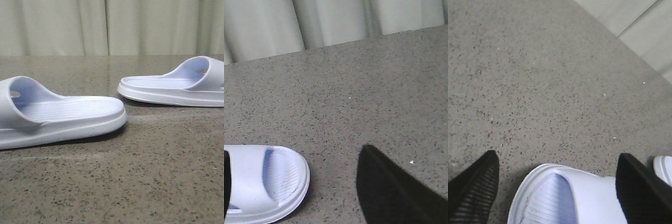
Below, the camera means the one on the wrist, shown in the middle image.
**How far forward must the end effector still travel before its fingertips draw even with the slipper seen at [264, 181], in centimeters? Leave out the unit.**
14.9

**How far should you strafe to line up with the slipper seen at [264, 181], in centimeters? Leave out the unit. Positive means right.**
-3.1

